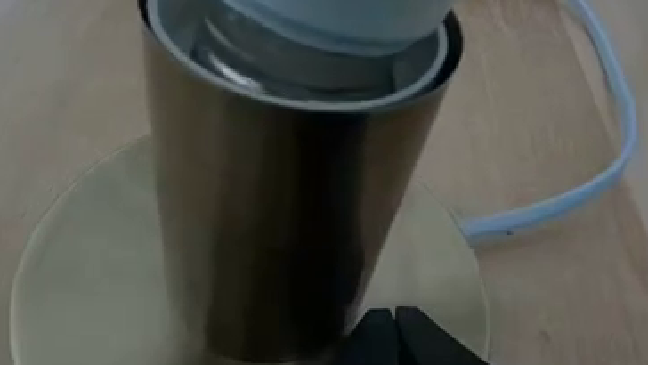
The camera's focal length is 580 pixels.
Compute the norm of the vector from pixel column 64, row 193 to the round flat metallic base disc at column 88, row 291. No need to be exact. -> Approx. 3cm
Compute the norm of the vector from pixel column 298, row 63 to pixel column 399, row 342. No need to be exact. -> Approx. 4cm
Compute the norm of the vector from pixel column 257, row 146 to pixel column 125, row 89. No need to be exact. -> Approx. 12cm
Compute the norm of the vector from pixel column 627, row 25 to pixel column 527, row 38. No need to be exact. -> Approx. 6cm
Compute the depth difference, pixel column 64, row 193 minus pixel column 399, row 342. No need to be exact. -> Approx. 5cm
